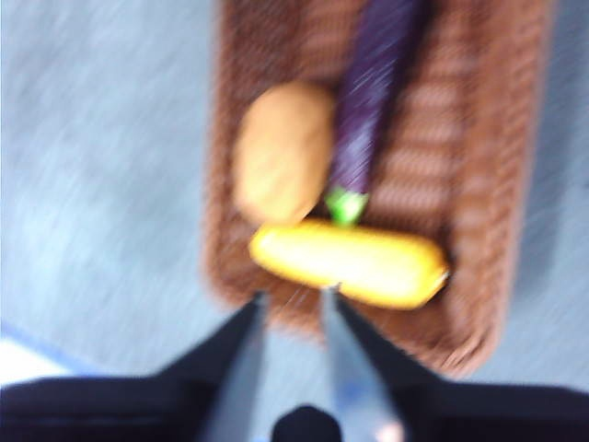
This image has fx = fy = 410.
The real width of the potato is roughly 2.6 inches.
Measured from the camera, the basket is 8.1 inches away.
